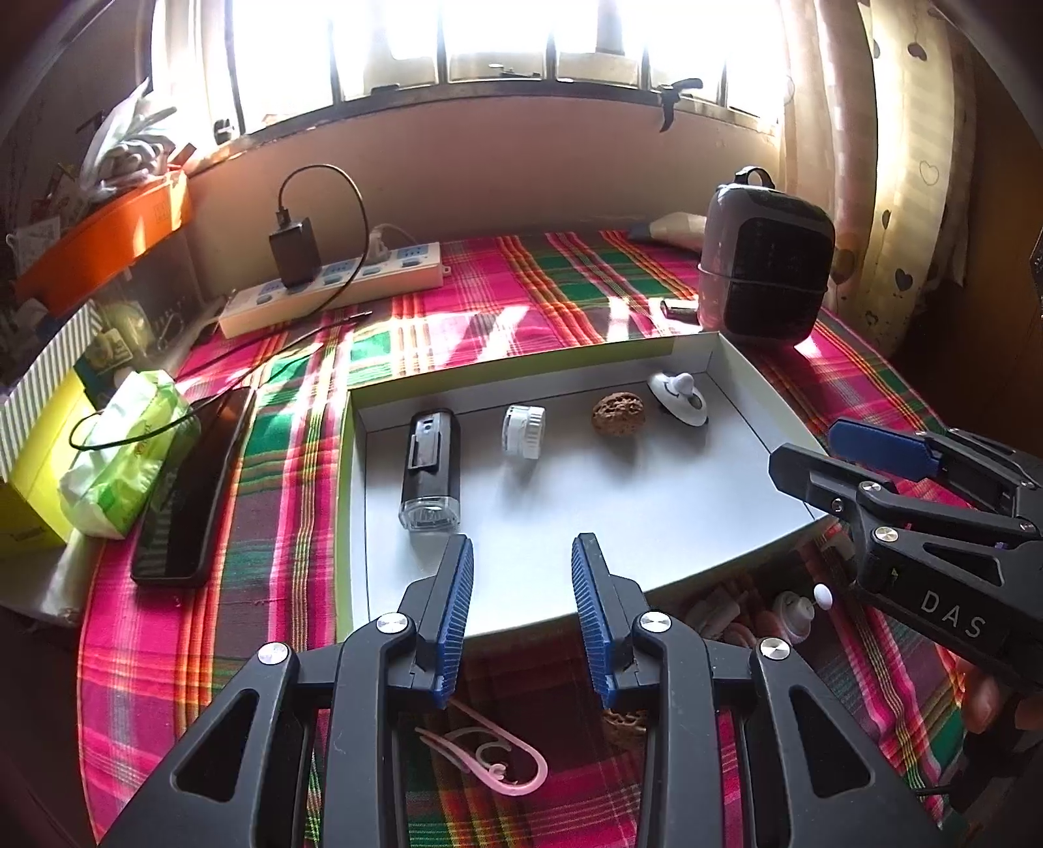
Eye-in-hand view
Would a depth camera at this viewpoint give the power strip at [411, 269] a greater depth reading than the pink clip at [490, 772]? Return JSON. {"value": "yes"}
To bring the camera into contact with one of the walnut at [617, 413] or the pink clip at [490, 772], which needs more travel? Return JSON. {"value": "the walnut"}
If a torch held at the camera lights two identical objects, which ends up lit more strongly, the walnut at [617, 413] or the power strip at [411, 269]? Return JSON. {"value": "the walnut"}
If the image's left-right axis were reversed, which side of the power strip at [411, 269] would the walnut at [617, 413] be on: left or right? Return JSON. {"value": "left"}
In a horizontally mirrored copy of this shot, the walnut at [617, 413] sits on which side of the power strip at [411, 269], right or left? Return JSON. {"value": "left"}
With a dark bar growing down from the image's top, would the pink clip at [490, 772] stay uncovered longer than the walnut at [617, 413]? Return JSON. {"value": "yes"}
